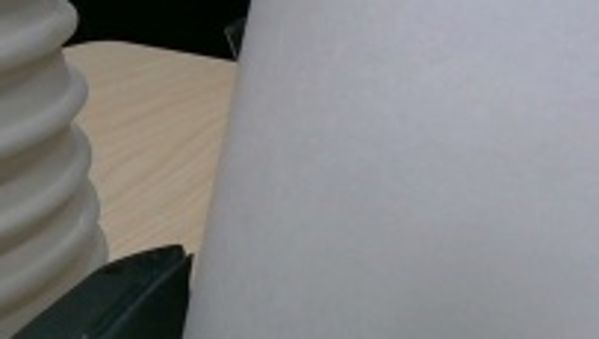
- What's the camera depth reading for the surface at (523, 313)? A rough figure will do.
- The surface at (523, 313) sits about 6 cm away.
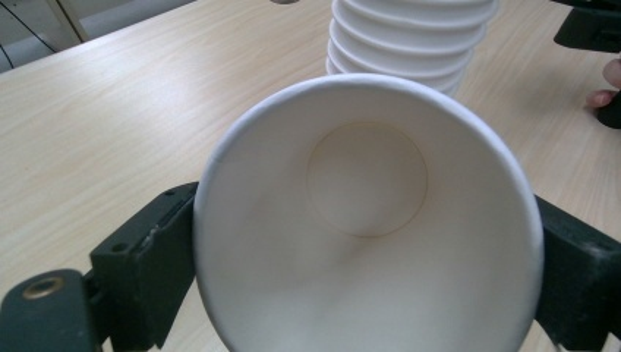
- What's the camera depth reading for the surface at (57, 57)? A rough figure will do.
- The surface at (57, 57) sits about 35 cm away.
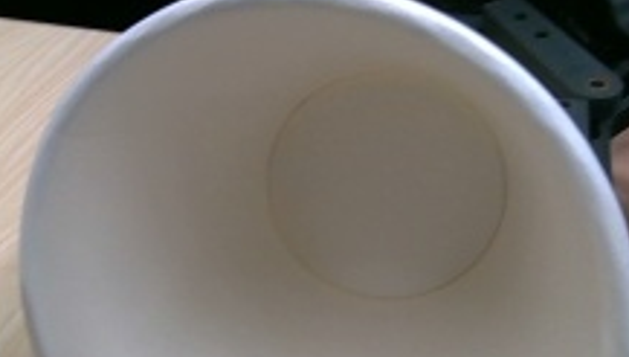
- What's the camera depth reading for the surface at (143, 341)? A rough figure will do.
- The surface at (143, 341) sits about 11 cm away.
